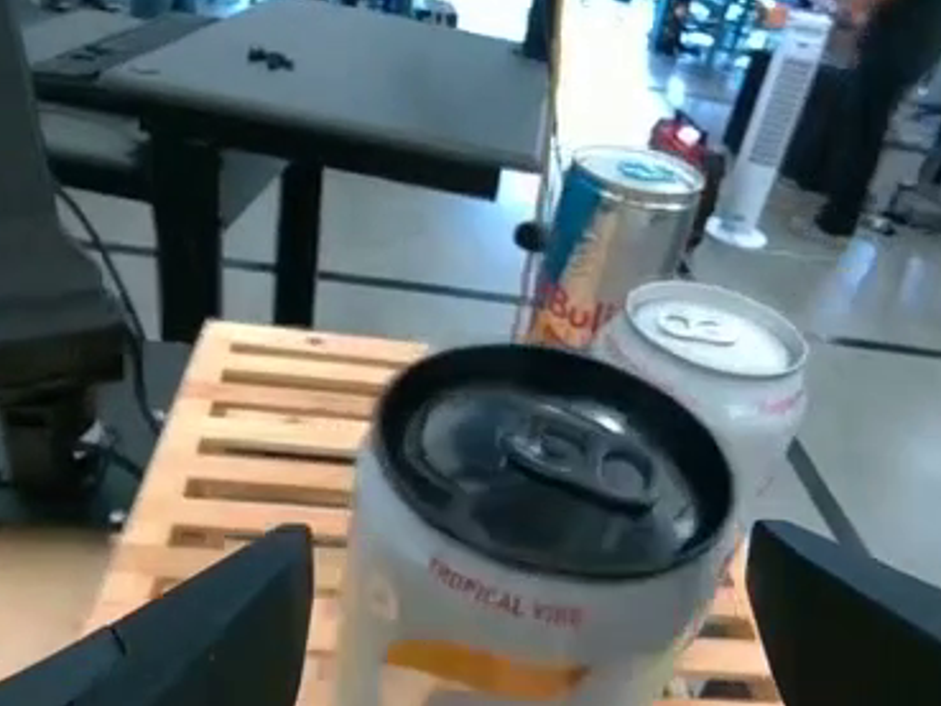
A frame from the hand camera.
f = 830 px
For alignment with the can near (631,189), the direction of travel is right.
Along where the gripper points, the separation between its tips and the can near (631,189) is 22.0 centimetres.
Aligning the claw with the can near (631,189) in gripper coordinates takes 5.2 centimetres to the right and 2.4 centimetres up.
